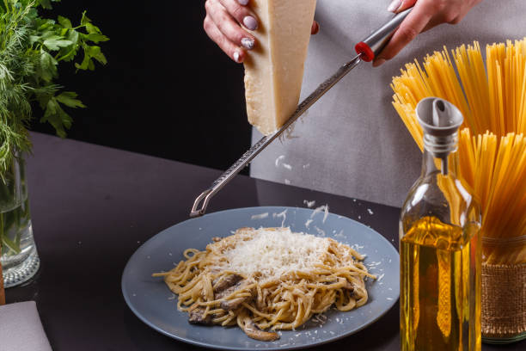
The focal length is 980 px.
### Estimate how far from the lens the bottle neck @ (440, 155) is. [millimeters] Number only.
732

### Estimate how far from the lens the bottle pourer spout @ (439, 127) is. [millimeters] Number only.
715

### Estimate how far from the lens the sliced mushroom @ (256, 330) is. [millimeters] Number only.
886

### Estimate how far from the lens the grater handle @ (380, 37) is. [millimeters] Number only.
997

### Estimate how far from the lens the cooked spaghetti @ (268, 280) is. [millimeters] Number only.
944

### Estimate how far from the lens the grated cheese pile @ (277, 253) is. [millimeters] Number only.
978

